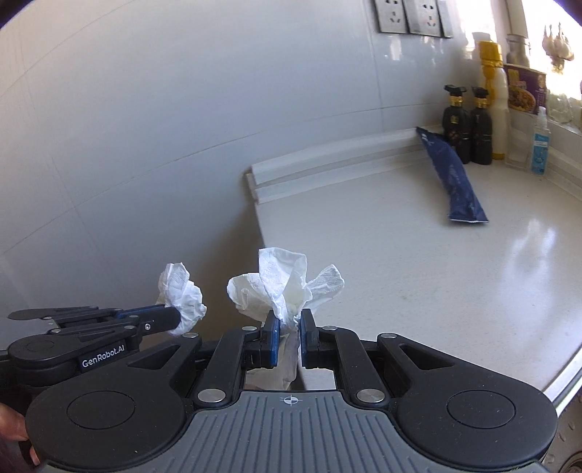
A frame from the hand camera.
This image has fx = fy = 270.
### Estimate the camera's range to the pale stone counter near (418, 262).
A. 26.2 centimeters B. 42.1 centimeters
A

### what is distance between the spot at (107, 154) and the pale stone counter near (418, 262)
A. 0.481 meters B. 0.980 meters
A

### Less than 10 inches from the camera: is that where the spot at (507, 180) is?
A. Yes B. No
B

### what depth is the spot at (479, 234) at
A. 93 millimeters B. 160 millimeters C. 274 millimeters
C

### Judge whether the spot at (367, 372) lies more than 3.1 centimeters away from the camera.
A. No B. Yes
B

